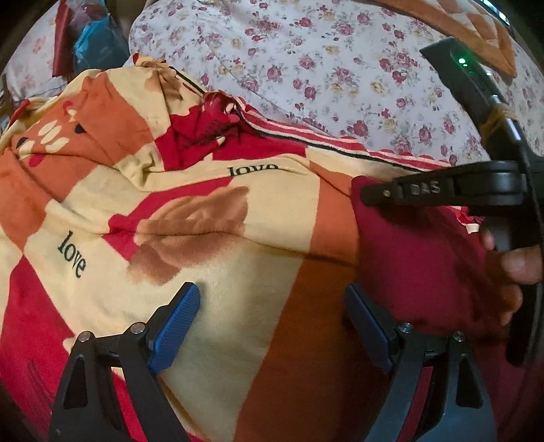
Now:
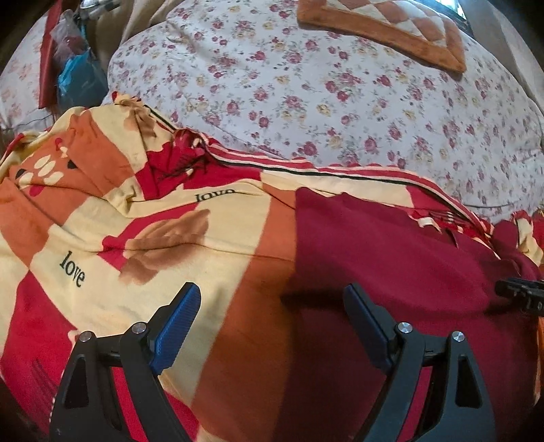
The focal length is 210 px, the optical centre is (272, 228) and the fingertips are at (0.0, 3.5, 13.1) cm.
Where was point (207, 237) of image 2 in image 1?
[247, 225]
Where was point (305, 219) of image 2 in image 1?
[363, 209]
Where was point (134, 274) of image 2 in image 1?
[147, 268]
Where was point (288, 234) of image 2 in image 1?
[344, 227]
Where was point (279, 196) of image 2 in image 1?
[328, 178]
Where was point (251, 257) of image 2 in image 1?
[303, 255]
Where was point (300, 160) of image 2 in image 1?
[349, 140]
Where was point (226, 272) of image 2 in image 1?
[273, 276]
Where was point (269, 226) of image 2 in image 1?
[321, 215]
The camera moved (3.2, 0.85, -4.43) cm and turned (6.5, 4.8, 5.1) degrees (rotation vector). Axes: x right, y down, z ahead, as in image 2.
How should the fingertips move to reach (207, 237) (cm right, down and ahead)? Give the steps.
Same point in image 1: (247, 225)
Lens distortion: too large to triangulate
Depth by eye: about 19.5 cm
Right of the camera: about -6.2 cm
Down from the camera: about 0.8 cm
Offset = (right, down, depth) - fingertips = (-6.2, 0.8, 19.5) - (0.0, 3.5, 13.1) = (-6.2, -2.7, 6.4) cm
Between the fingers? no
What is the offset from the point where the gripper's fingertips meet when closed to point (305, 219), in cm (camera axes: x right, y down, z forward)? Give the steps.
Same point in image 1: (363, 209)
Lens distortion: too large to triangulate
Depth by eye: about 20.8 cm
Right of the camera = (x - centre x) * depth / focal length = (305 - 272) * 20.8 / 210 = 3.3 cm
Down from the camera = (y - centre y) * depth / focal length = (219 - 228) * 20.8 / 210 = -0.9 cm
Offset = (right, down, depth) - fingertips = (3.3, -0.9, 20.8) - (0.0, 3.5, 13.1) = (3.3, -4.4, 7.7) cm
Between the fingers? no
